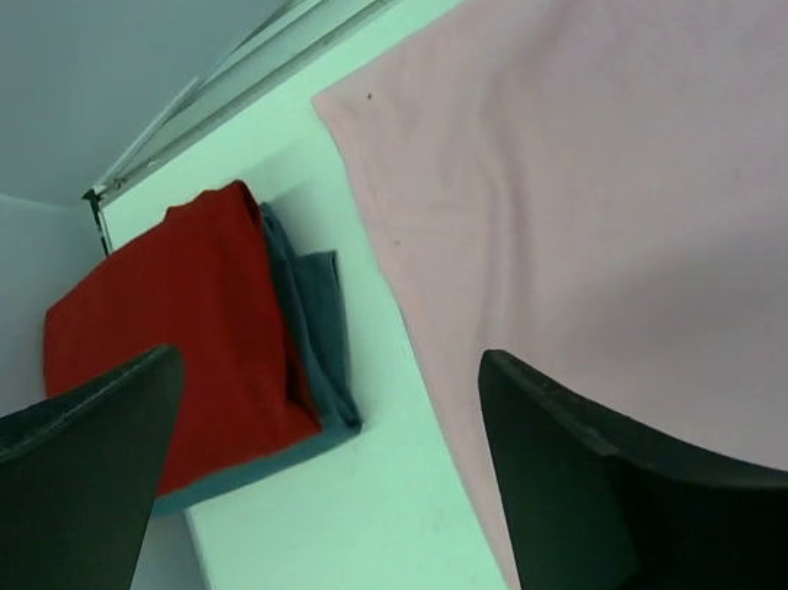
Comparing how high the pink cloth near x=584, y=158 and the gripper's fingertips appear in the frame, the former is higher.
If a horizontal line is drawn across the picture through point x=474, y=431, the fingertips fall above it.
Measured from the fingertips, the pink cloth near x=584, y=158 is 29 cm away.
